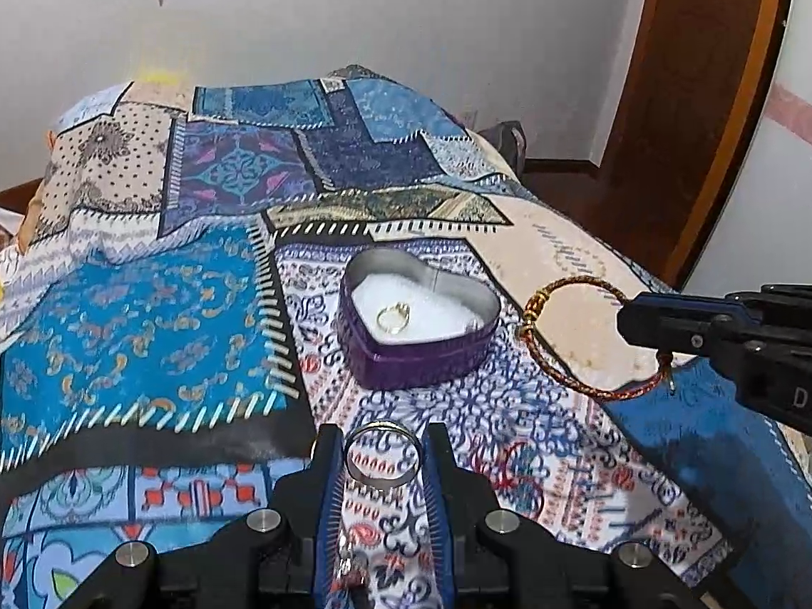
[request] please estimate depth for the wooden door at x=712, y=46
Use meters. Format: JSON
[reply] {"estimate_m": 1.149}
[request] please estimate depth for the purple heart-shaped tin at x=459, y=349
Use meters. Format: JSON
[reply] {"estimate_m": 0.239}
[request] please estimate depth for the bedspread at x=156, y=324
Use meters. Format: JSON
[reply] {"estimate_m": 0.265}
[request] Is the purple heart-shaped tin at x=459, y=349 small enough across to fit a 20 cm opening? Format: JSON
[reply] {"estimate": true}
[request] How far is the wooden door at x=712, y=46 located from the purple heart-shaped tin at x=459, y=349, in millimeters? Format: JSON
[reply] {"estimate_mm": 1995}
